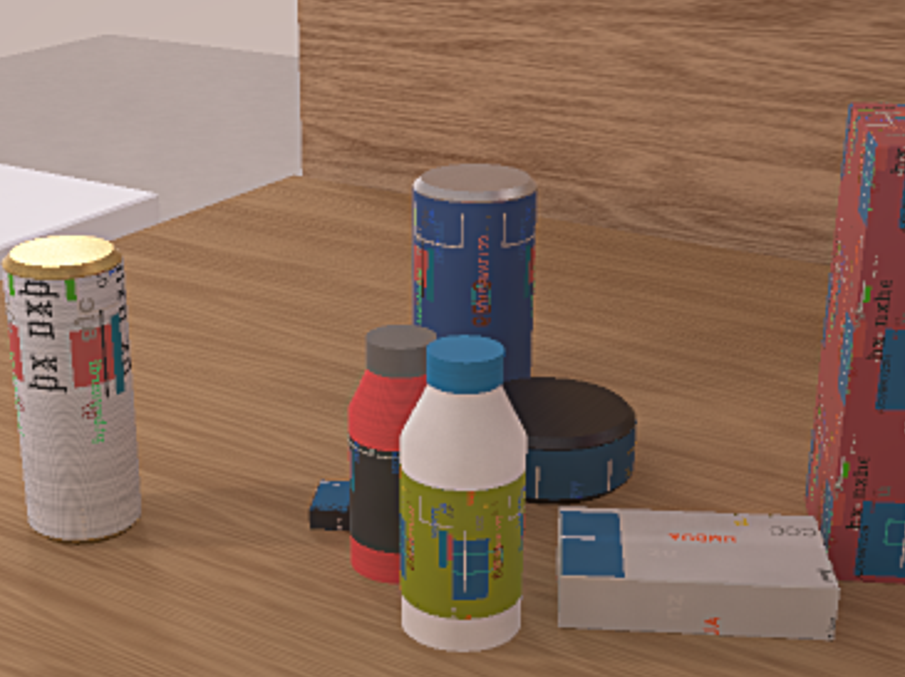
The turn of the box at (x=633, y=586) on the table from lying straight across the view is 3°.
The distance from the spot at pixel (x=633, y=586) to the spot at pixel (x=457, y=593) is 7 cm.
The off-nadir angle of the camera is 70°.
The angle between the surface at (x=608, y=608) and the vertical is 0°.
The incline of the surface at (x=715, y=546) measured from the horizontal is 0°.
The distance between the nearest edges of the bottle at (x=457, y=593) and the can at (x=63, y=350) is 14 cm.
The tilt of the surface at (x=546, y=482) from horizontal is 90°.
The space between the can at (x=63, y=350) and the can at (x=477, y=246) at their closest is 19 cm.
